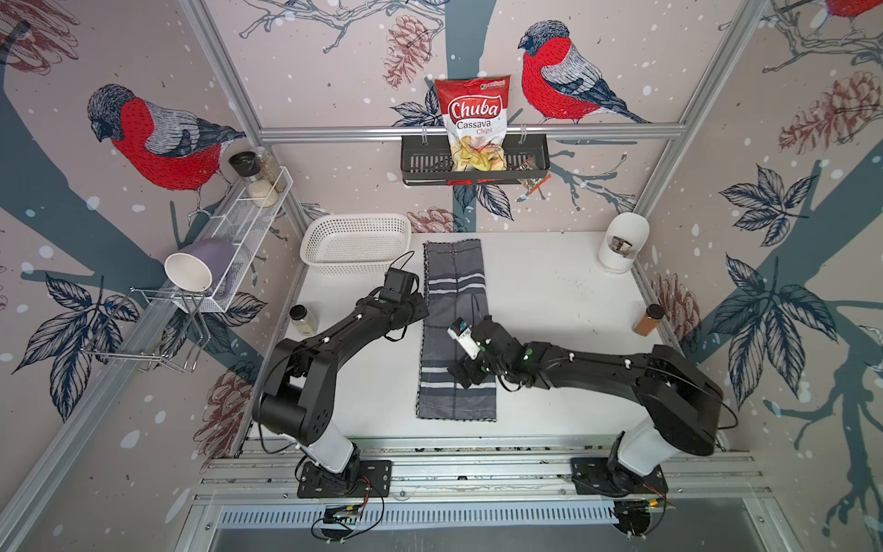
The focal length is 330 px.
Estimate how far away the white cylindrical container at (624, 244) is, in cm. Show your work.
Physical size: about 20.1 cm
Edge pixels: (611, 273), (636, 214)
Size in the image = sqrt((636 - 611)^2 + (273 - 214)^2) = 64 px
Depth = focal length * physical size / size in the image = 330 * 20.1 / 64 = 103.6 cm
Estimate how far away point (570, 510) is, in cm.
71.3
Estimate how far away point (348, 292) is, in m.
1.10
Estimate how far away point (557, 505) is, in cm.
71.9
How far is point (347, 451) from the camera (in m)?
0.64
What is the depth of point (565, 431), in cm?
82.7
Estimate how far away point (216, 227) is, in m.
0.76
